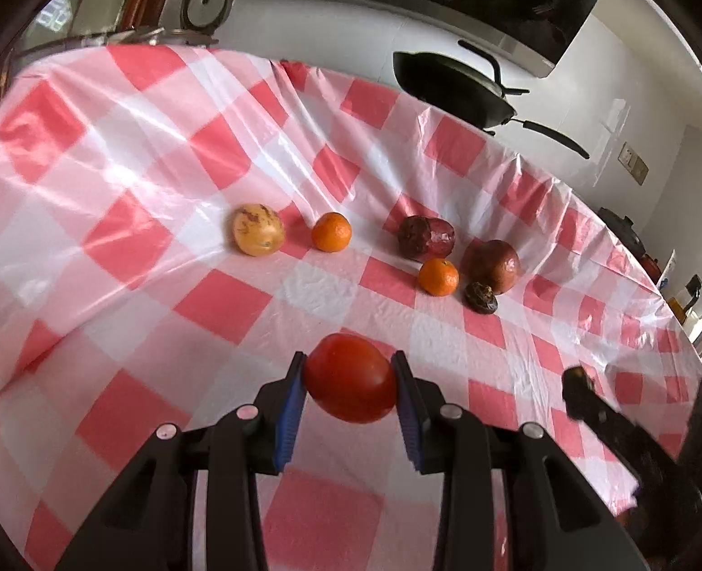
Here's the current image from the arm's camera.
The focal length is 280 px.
[request] Which is the more faraway one, the surface at x=459, y=344 or the surface at x=341, y=181?
[reply] the surface at x=341, y=181
[request] Any orange mandarin in view? Return a boolean.
[reply] true
[request] Can you see the dark red wrinkled fruit? Return a boolean.
[reply] true
[request] Where in the image do you see a black pan, and how far from the camera (in millimeters)?
[reply] x=452, y=90, 423 mm
[request] Where in the image do you see the red tomato, and how far from the camera (in millimeters)?
[reply] x=351, y=384, 92 mm
